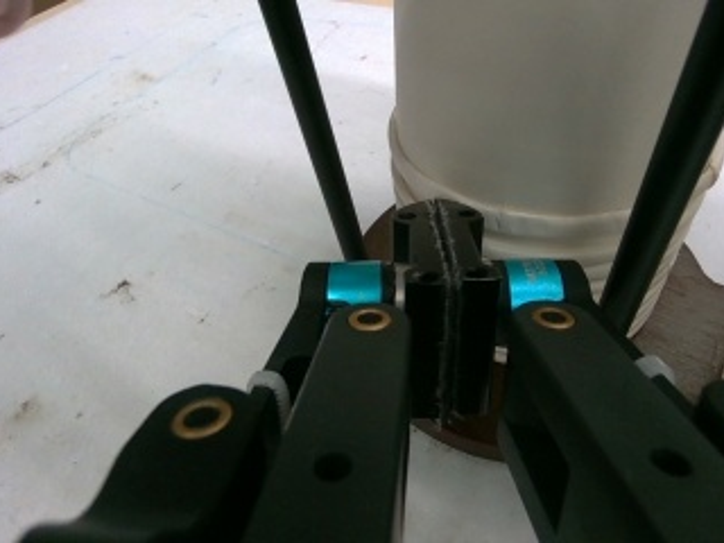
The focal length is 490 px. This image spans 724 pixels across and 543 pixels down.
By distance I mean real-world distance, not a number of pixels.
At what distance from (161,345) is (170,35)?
0.269 meters

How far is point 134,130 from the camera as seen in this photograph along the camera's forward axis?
26.9 cm

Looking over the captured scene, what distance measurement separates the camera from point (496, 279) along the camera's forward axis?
0.234ft

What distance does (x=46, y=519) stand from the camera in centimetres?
13.7

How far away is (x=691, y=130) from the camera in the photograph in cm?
5.6

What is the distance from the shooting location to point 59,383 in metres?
0.166

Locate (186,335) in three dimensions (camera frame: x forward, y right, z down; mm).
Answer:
(170, -59, 22)

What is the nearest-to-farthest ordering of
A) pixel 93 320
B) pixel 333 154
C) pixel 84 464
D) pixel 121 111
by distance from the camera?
pixel 333 154 → pixel 84 464 → pixel 93 320 → pixel 121 111

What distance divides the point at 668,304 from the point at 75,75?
1.181 ft

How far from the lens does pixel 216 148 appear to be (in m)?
0.245

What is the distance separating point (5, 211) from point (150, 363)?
0.133 metres

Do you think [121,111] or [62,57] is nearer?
[121,111]

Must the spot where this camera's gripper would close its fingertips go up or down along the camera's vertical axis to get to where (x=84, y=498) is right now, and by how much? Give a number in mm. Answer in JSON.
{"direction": "down", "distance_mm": 56}

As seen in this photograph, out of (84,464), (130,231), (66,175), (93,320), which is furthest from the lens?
(66,175)

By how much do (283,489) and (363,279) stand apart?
0.125ft

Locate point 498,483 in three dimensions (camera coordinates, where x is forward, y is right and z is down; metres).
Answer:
(0.121, 0.035, 0.053)

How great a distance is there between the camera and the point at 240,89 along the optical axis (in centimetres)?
28.0

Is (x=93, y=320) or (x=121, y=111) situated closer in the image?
(x=93, y=320)

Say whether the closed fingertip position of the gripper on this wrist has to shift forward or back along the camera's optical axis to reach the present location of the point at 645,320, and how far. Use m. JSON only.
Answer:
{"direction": "forward", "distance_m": 0.024}

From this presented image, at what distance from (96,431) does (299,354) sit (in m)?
0.115

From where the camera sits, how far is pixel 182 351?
0.166 m

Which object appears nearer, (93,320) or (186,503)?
(186,503)

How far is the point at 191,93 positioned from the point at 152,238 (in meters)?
0.119

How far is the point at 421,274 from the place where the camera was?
0.244ft

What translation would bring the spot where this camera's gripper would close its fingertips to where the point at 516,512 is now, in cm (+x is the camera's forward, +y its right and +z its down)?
(0.4, 2.1, 5.2)

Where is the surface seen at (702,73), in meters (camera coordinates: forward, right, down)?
(0.052, 0.038, -0.022)

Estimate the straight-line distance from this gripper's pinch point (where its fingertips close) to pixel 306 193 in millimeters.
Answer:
113
